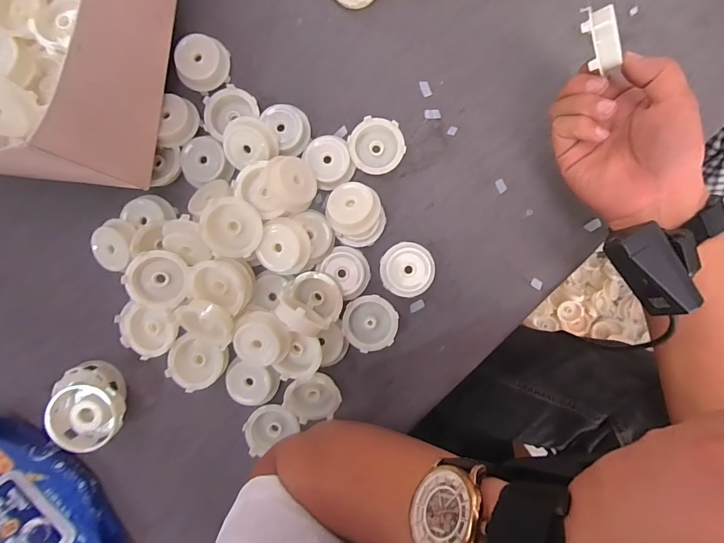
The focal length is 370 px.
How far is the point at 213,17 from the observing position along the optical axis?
0.370 metres

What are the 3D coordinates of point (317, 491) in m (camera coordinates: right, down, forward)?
(-0.031, 0.154, 0.255)

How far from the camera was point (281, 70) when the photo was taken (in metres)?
0.379

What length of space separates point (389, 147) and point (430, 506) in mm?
307

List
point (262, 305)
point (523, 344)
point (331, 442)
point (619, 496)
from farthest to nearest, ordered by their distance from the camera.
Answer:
point (523, 344)
point (262, 305)
point (331, 442)
point (619, 496)

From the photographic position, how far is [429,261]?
363 millimetres

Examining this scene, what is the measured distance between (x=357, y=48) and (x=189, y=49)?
0.168 metres

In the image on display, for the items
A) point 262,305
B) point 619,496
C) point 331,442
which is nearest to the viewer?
point 619,496

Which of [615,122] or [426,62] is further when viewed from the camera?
[426,62]

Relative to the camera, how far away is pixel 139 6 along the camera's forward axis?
292 millimetres

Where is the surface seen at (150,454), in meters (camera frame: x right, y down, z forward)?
(-0.221, 0.191, 0.381)

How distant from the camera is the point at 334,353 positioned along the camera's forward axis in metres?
0.362

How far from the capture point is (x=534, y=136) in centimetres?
36.9

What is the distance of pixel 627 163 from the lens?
0.937 feet

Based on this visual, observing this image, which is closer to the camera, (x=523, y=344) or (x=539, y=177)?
(x=539, y=177)

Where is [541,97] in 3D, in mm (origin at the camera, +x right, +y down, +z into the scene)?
(181, -176, 369)

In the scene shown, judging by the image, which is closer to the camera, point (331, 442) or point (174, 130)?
point (331, 442)

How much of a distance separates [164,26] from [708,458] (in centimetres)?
46.5

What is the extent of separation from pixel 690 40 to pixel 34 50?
2.115 ft

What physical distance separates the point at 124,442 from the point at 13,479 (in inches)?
3.91

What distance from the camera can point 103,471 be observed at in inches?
14.88

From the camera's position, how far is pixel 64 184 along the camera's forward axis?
1.228ft

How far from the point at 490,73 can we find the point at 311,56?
0.613 feet
